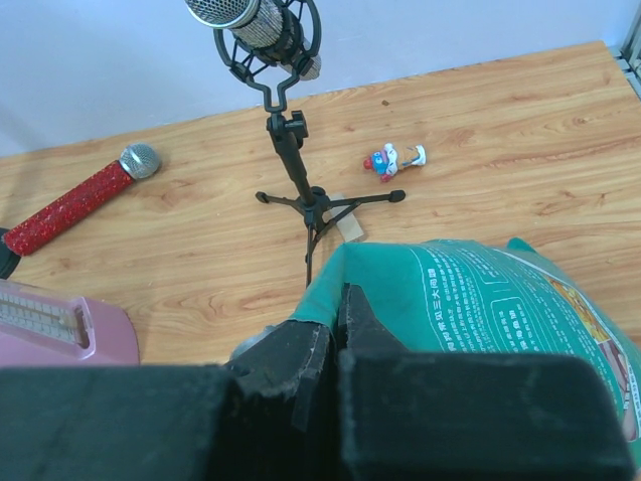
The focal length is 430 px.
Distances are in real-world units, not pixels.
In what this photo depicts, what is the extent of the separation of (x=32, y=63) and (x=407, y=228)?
570 millimetres

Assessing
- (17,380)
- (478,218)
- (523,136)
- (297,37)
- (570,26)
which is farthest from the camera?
(570,26)

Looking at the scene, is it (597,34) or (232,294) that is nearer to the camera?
(232,294)

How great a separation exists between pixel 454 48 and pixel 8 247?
2.266ft

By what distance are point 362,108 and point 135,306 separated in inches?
16.51

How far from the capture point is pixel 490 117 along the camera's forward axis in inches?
23.11

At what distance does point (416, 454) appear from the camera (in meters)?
0.030

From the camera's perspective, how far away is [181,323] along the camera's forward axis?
1.761 feet

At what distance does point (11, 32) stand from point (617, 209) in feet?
2.609

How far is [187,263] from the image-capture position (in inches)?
22.84

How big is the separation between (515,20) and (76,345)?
0.687 metres

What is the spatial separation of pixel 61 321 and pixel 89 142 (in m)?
0.399

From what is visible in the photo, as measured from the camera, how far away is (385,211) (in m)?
0.548

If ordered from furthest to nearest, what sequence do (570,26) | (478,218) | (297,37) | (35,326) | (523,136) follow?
(570,26) > (523,136) > (478,218) > (35,326) > (297,37)

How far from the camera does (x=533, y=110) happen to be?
22.64 inches

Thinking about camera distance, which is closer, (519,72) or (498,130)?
(498,130)

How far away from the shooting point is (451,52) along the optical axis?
2.071 feet

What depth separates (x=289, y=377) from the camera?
0.235 ft

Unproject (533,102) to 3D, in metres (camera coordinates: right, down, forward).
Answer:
(0.301, -0.195, 0.582)

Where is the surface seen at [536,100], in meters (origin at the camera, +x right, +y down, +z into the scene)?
(0.307, -0.199, 0.583)

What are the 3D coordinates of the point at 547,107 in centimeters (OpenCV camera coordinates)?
(31.7, -18.6, 57.2)

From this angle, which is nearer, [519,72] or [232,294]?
[232,294]

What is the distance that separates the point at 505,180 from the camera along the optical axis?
0.530 m
